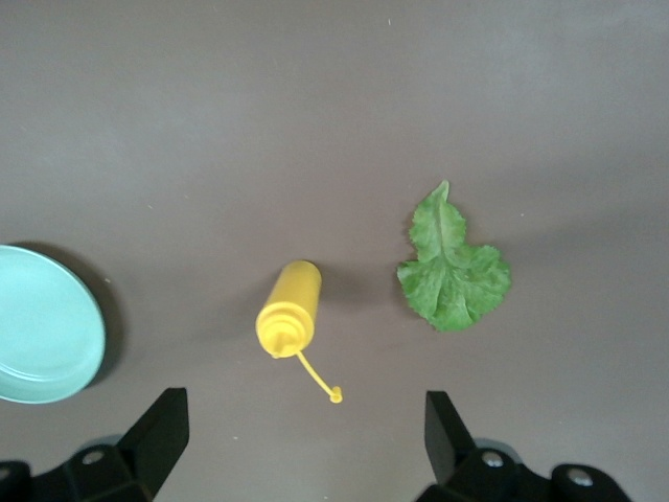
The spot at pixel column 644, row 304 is 0 cm above the table.
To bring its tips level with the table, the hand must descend 30 cm.
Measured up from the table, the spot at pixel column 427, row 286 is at 2 cm.
